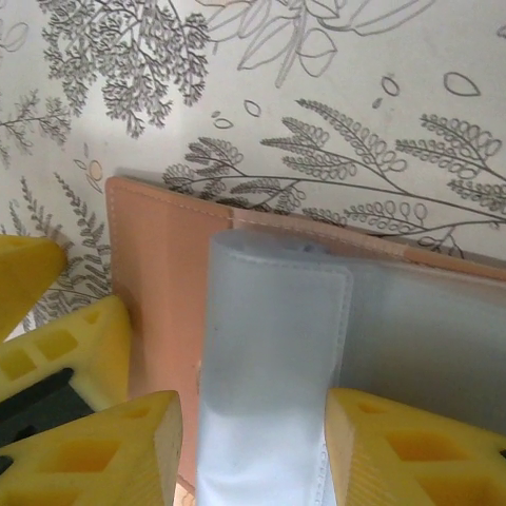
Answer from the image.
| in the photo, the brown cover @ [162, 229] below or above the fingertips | Above |
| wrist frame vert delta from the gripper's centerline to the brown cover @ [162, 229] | Up: 2.4 cm |
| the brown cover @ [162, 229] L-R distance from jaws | Left: 2.7 cm |
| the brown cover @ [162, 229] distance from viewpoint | 12.8 cm |
